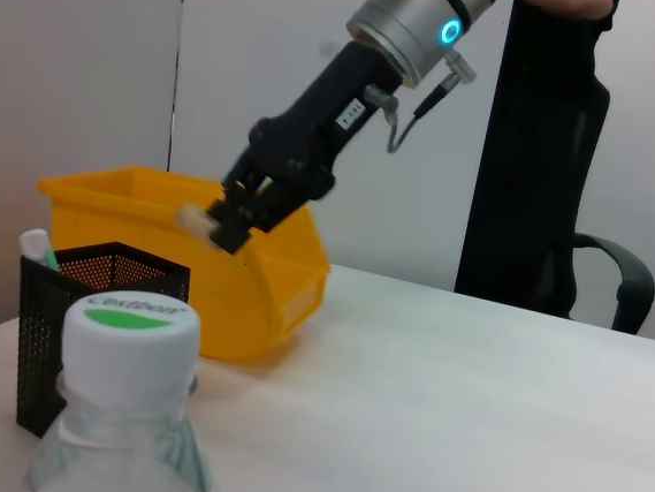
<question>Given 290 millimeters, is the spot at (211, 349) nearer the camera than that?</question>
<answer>Nope</answer>
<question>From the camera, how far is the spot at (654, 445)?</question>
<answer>536 millimeters</answer>
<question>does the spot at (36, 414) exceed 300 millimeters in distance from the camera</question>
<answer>Yep</answer>
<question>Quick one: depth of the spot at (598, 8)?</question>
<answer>1610 millimeters</answer>
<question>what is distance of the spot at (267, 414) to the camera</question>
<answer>491 millimeters</answer>
